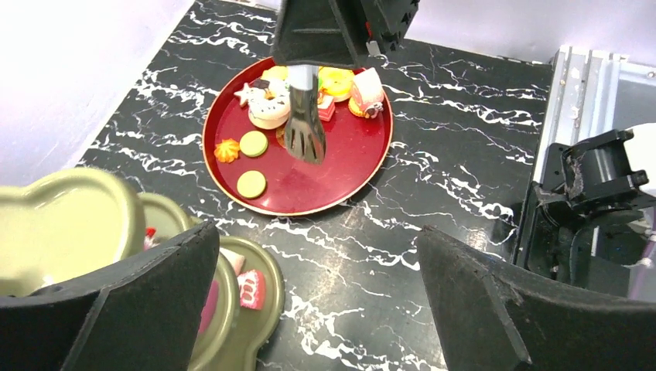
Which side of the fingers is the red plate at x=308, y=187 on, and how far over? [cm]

left by 1.8

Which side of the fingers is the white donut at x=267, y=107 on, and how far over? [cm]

left by 7.9

